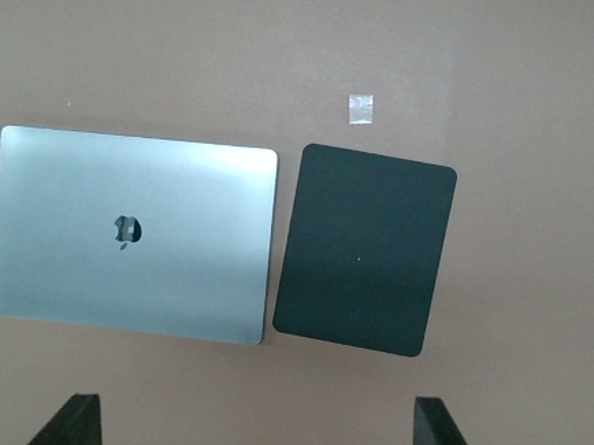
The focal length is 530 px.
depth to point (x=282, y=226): 56.6 cm
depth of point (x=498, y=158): 54.8 cm
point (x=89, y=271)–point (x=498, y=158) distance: 45.1 cm
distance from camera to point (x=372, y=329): 57.3 cm
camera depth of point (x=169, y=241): 56.4 cm
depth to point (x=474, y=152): 54.8 cm
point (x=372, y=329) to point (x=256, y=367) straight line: 13.4 cm
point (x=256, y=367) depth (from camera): 58.7 cm
